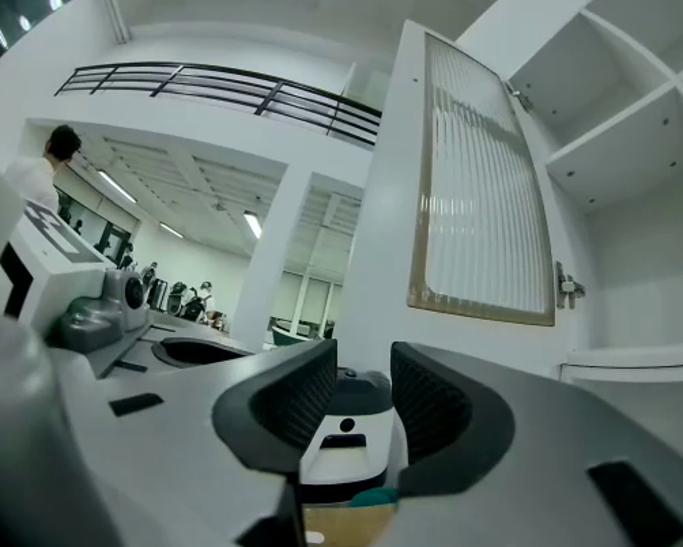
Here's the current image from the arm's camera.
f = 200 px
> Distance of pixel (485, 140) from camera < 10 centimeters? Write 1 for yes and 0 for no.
0
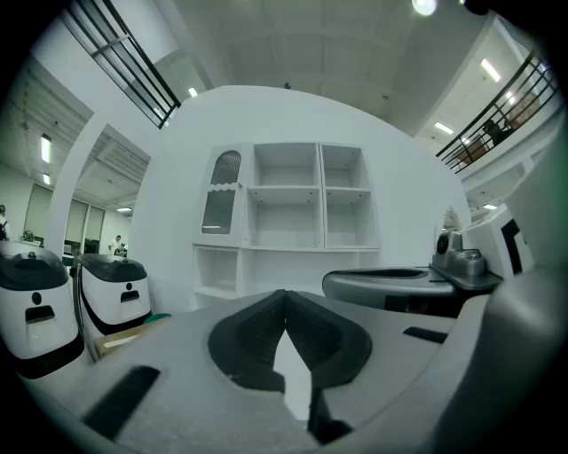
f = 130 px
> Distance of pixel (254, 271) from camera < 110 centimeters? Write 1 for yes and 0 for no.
1
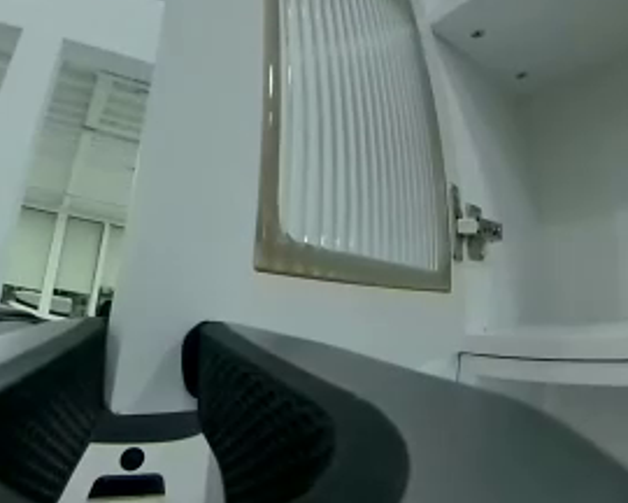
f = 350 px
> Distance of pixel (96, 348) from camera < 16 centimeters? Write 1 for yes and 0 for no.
1
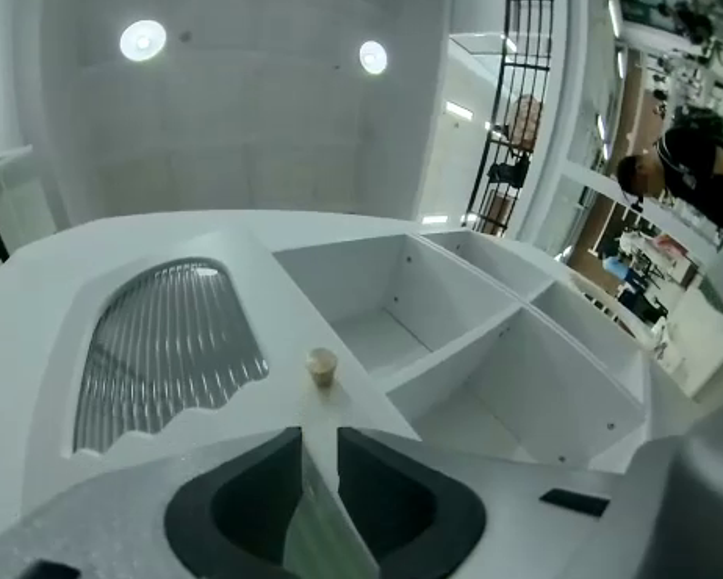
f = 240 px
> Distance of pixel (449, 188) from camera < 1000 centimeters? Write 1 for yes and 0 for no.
1
